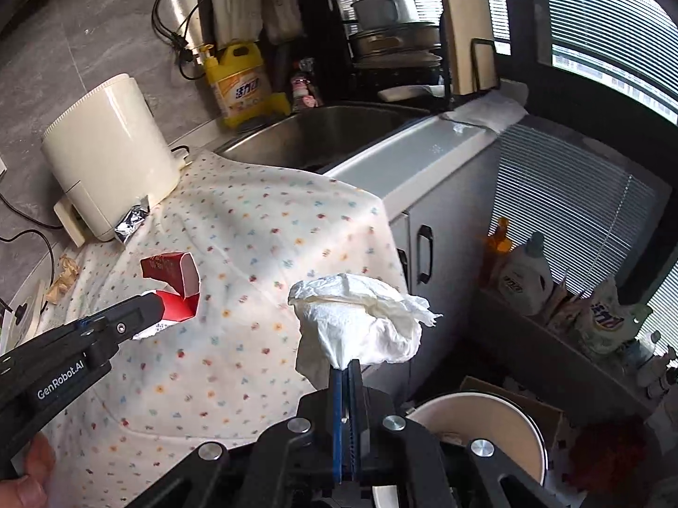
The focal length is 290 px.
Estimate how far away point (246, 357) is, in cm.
23.9
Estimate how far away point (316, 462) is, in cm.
6.6
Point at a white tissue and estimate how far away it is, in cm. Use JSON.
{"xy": [359, 320], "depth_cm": 12.4}
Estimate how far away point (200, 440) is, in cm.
24.5
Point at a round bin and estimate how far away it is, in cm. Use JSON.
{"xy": [494, 417], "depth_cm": 35.4}
